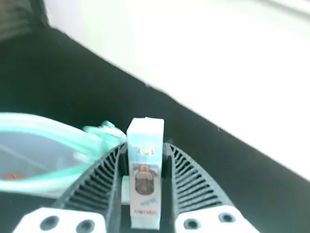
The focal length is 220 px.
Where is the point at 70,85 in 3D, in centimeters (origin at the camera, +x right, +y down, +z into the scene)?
(-19.3, -6.6, 46.4)

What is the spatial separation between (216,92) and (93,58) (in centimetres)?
30.9

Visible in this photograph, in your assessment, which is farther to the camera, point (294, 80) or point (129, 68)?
point (129, 68)

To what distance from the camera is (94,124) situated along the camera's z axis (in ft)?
1.326

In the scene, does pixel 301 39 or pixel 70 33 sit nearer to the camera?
pixel 301 39

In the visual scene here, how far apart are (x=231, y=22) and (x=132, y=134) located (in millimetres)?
321

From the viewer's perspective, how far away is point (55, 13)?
65.8 cm

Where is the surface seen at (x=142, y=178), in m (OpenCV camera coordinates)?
(-0.011, 0.036, 0.127)

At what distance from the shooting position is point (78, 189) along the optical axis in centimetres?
8.9

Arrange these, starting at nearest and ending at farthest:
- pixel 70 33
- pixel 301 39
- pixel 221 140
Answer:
1. pixel 301 39
2. pixel 221 140
3. pixel 70 33

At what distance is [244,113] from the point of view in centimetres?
42.6

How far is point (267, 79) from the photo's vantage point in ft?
1.202

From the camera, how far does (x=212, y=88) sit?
442 millimetres

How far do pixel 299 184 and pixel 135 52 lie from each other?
436 millimetres

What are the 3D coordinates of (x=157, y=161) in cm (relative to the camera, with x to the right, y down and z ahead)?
(-0.2, 2.5, 12.3)

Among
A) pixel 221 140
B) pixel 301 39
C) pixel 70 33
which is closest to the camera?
pixel 301 39

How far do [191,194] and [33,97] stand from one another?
1.421 ft

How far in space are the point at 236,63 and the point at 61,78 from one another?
35.9 centimetres

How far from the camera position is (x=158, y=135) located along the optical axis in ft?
0.388

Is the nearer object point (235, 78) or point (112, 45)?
point (235, 78)

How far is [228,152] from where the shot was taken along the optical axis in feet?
1.334

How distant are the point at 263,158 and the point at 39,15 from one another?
718 mm

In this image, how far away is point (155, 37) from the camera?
47.2 cm
